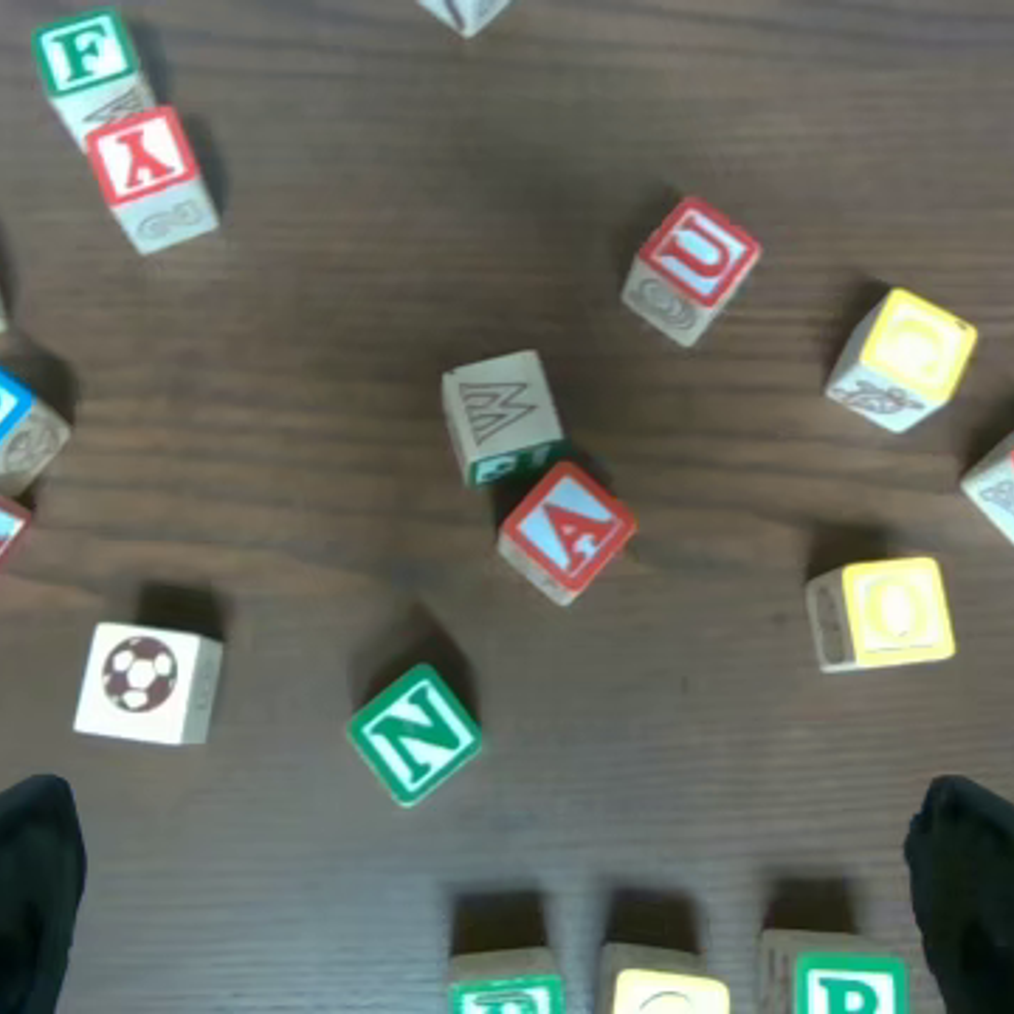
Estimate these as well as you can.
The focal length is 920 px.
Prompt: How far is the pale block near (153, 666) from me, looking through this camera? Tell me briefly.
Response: Roughly 0.255 meters from the viewpoint.

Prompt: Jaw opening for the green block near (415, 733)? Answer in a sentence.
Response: It measures about 0.029 meters.

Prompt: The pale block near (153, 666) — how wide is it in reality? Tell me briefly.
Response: Best guess: 0.036 meters.

